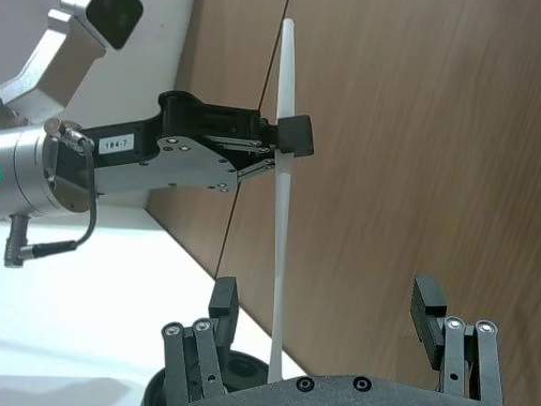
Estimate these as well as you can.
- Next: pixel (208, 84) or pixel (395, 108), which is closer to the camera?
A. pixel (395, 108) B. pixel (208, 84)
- A. pixel (395, 108)
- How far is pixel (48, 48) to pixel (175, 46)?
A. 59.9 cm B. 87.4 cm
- A. 59.9 cm
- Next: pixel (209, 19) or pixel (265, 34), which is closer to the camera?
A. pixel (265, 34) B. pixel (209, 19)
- A. pixel (265, 34)
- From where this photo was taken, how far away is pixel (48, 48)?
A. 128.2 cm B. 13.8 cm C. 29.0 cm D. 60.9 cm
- C. 29.0 cm
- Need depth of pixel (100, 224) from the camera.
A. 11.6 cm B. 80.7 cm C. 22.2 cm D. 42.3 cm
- B. 80.7 cm
